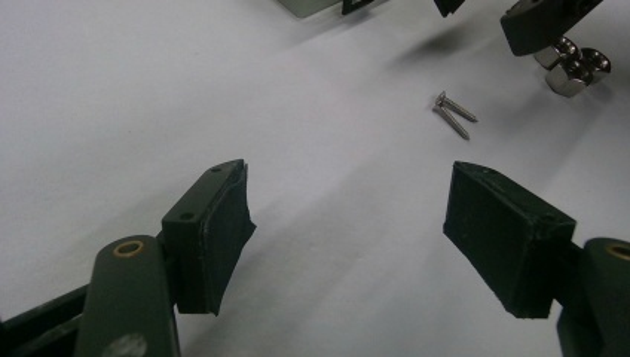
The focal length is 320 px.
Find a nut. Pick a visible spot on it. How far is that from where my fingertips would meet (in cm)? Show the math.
Where the fingertips would meet: at (343, 184), depth: about 11.2 cm
Nut: at (569, 78), depth: about 18.9 cm
Forward = object depth - fingertip depth = 18.9 - 11.2 = 7.7 cm
Right of the fingertips: about 14.1 cm
Down from the fingertips: about -6.2 cm
Total distance = sqrt(forward^2 + right^2 + down^2) = sqrt(7.7^2 + 14.1^2 + (-6.2)^2) = 17.2 cm
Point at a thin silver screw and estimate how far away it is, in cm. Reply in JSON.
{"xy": [443, 101], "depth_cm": 17.0}
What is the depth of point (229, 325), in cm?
10.6
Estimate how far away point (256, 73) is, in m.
0.157
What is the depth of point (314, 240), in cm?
12.4
